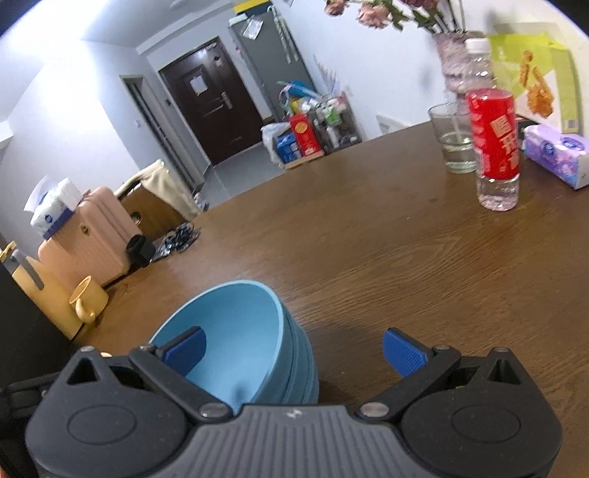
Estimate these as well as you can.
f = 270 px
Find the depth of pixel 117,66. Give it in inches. 90.2 in
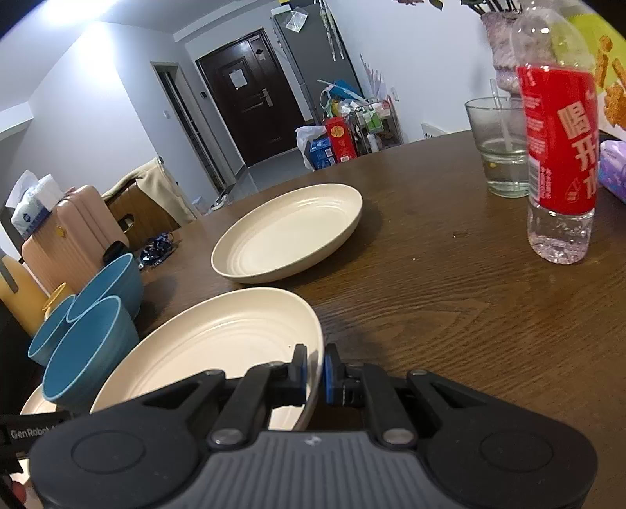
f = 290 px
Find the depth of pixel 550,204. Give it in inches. 6.3 in
